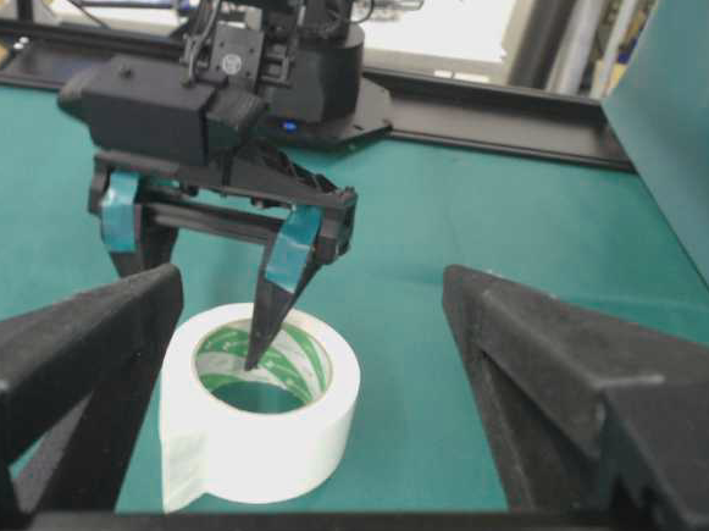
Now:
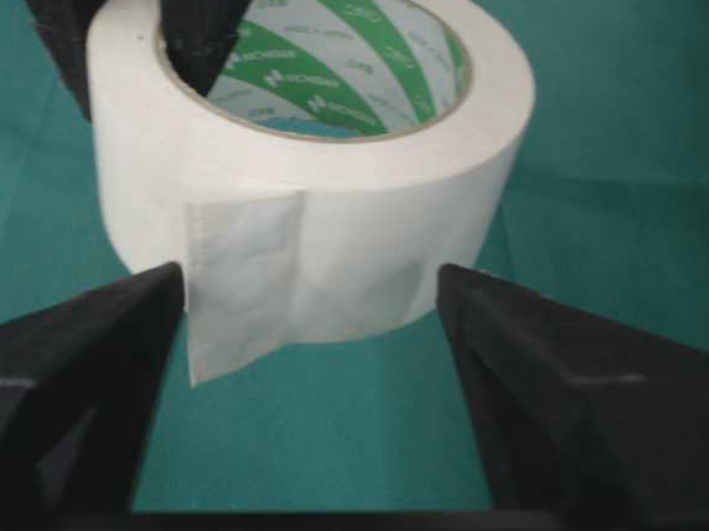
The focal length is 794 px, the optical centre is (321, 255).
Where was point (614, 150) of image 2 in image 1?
[549, 275]
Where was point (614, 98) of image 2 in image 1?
[550, 245]
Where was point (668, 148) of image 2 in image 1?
[588, 276]
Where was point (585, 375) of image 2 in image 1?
on the gripper
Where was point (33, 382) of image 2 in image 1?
on the gripper
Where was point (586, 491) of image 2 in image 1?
on the gripper
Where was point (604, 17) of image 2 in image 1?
[546, 197]
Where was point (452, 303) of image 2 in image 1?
on the gripper
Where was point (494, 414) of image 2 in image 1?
on the gripper
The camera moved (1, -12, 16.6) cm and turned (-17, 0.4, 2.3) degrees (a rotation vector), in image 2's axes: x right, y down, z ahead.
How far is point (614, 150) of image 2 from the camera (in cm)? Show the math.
Match in image 1: (549, 275)
Lens distortion: small
Without the rotation = (549, 275) rotated by (17, -0.4, -2.3) degrees = (548, 25)
Parallax in y = 25 - 150 = -125 px
Pixels from centre = 25 - 255 = -230 px
Depth = (focal length * move down - pixels from centre * move ahead) / parallax = (794 * (-12) - (-230) * 16.6) / (-125) = (-9528 - (-3818)) / (-125) = -5710 / (-125) = 45.7 cm
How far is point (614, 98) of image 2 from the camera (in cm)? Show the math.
Match in image 1: (550, 245)
Lens distortion: small
Without the rotation = (550, 245) rotated by (17, -0.4, -2.3) degrees = (550, -8)
Parallax in y = -8 - 98 = -106 px
Pixels from centre = -8 - 255 = -263 px
Depth = (focal length * move down - pixels from centre * move ahead) / parallax = (794 * (-12) - (-263) * 16.6) / (-106) = (-9528 - (-4365.8)) / (-106) = -5162.2 / (-106) = 48.7 cm
